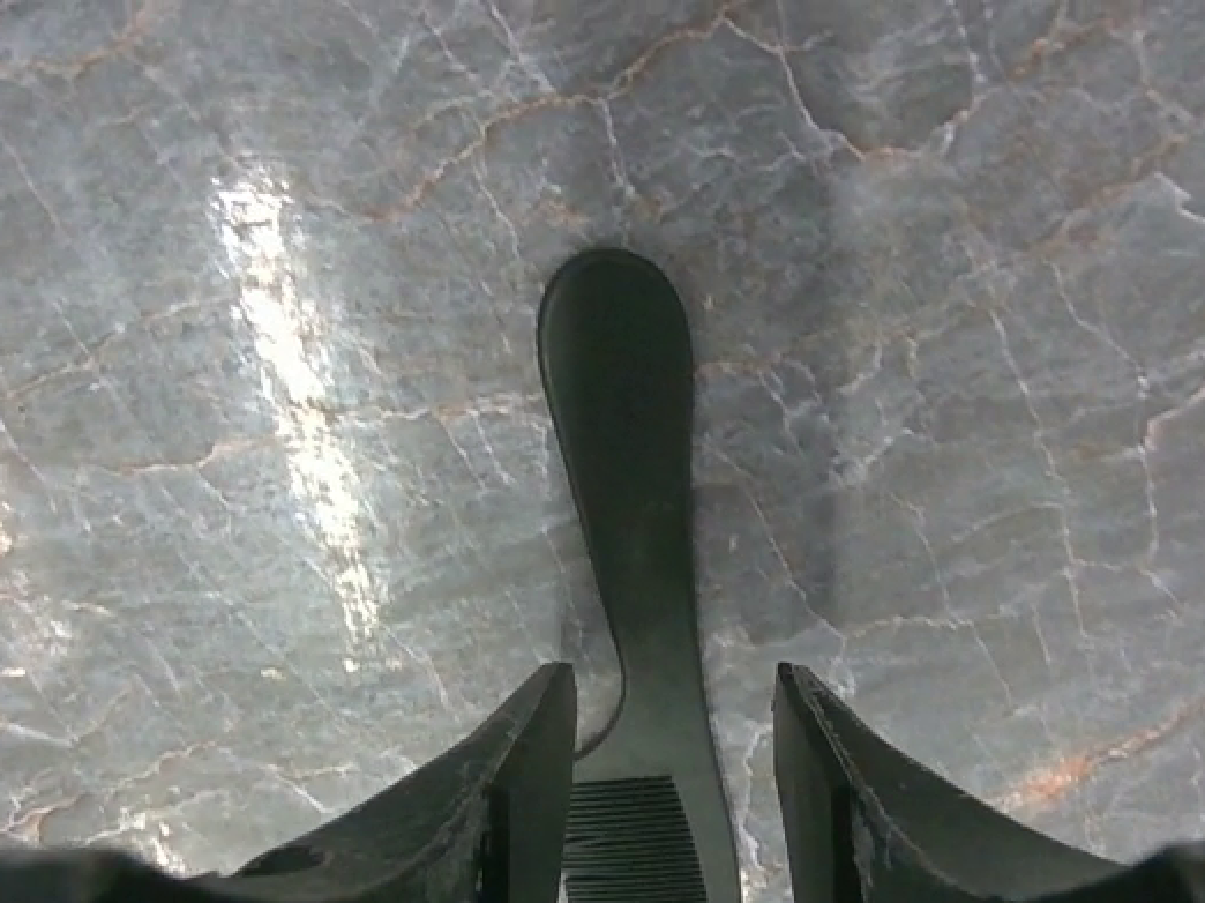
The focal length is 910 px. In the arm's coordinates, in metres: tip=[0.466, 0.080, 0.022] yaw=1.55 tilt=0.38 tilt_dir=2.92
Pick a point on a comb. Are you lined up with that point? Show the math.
Comb: pixel (652, 848)
Where the gripper would land: (670, 653)
Offset right in the image ≈ -0.004 m
Offset up in the image ≈ -0.047 m
Image right, in the arm's axes = (cos(yaw), sin(yaw)) = (cos(1.55), sin(1.55)) = (0.021, 1.000)
Image up, in the arm's axes = (-sin(yaw), cos(yaw)) = (-1.000, 0.021)
Move = offset right · image right + offset up · image up = -0.004 · (0.021, 1.000) + (-0.047) · (-1.000, 0.021) = (0.047, -0.005) m
Target = tip + move = (0.466, 0.080) + (0.047, -0.005) = (0.513, 0.075) m
Length of the move = √(0.047² + (-0.005)²) = 0.047 m
Lined up (within 0.02 m)? 0.047 ≥ 0.02, so no
